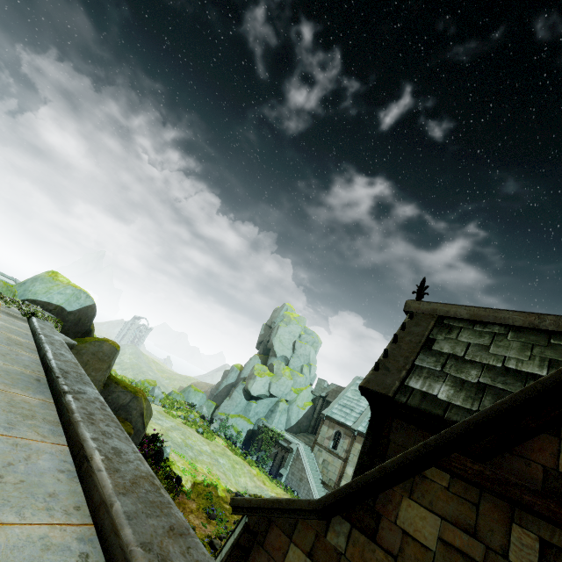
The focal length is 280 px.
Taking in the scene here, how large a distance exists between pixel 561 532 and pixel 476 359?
3.11m

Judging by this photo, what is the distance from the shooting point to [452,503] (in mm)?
4285

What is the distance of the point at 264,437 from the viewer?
31.5 meters

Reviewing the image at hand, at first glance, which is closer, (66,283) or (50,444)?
(50,444)

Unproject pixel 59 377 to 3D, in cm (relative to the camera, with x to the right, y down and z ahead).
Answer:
(-357, 155, 453)

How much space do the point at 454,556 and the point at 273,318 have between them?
47728mm

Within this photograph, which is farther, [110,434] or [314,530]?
[314,530]

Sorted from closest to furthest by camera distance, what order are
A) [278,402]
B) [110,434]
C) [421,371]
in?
1. [110,434]
2. [421,371]
3. [278,402]

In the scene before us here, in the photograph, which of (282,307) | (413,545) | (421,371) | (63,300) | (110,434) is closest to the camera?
(110,434)

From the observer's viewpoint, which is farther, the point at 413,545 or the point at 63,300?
the point at 63,300

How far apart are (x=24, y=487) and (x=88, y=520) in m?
0.58

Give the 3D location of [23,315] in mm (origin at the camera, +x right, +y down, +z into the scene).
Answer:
(-8054, 1084, 8781)

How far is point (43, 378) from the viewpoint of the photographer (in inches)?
191

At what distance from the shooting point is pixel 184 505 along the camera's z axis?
50.1 feet

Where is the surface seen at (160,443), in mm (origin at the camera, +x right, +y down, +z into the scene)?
(-7573, 10162, 17625)

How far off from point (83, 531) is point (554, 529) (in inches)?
212

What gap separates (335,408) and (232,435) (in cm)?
1247

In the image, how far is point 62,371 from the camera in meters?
4.89

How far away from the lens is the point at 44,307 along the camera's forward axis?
12.5 meters

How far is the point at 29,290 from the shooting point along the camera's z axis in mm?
12672

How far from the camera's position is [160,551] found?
1.95 m

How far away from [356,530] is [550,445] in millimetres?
3288

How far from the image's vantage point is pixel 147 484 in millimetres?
2709
